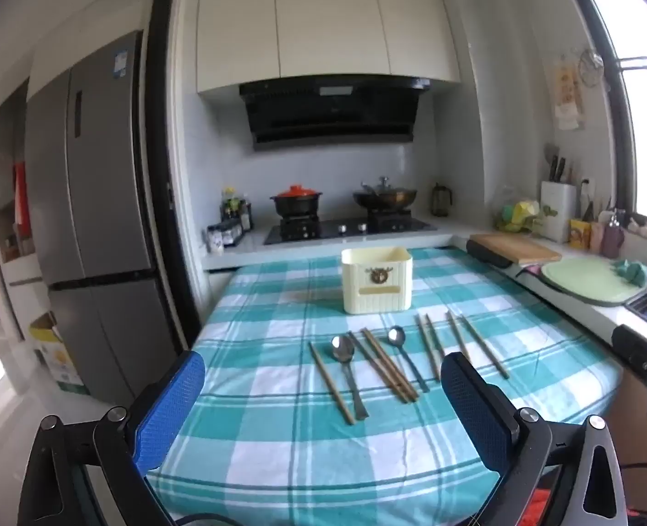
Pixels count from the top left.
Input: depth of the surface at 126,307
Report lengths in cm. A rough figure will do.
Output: 101 cm.
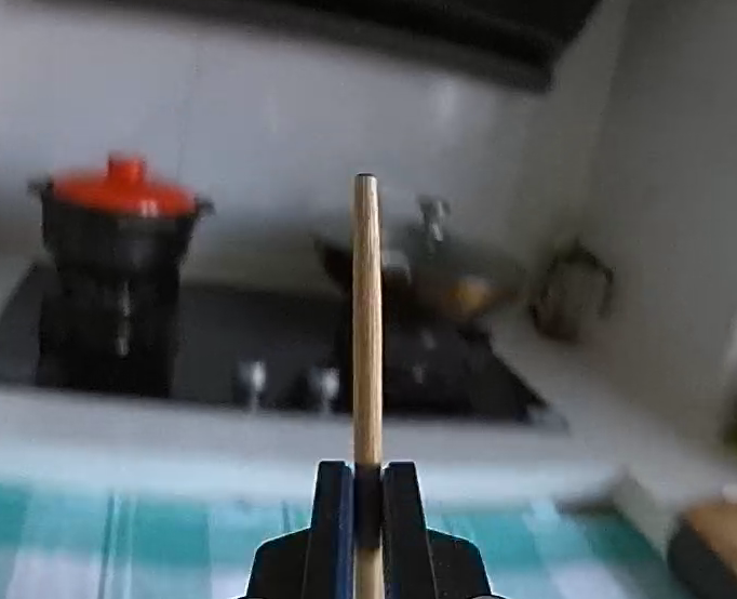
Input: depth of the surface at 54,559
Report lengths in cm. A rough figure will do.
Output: 50 cm.
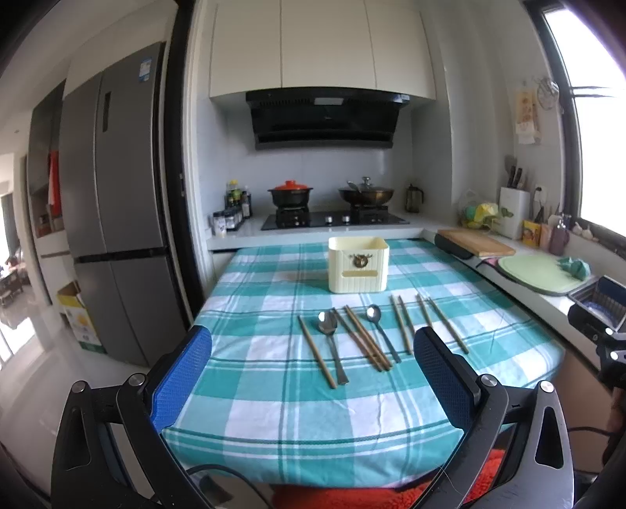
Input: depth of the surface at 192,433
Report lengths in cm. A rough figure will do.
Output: 25 cm.
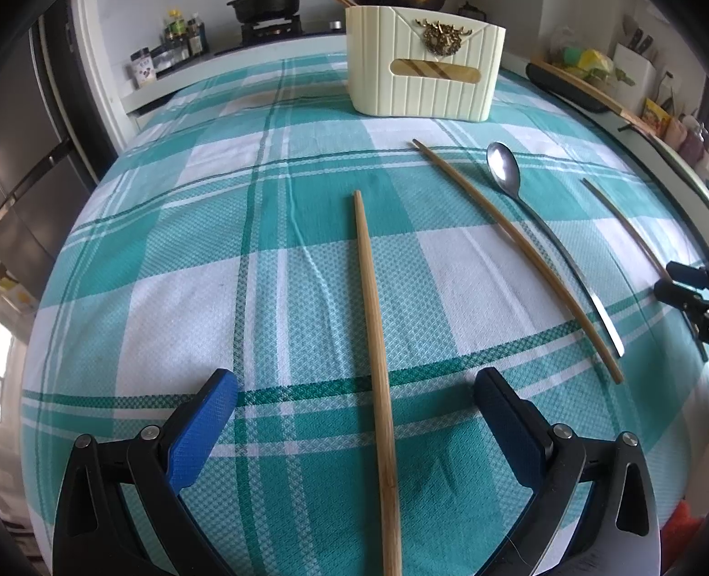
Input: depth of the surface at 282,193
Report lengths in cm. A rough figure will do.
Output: 18 cm.
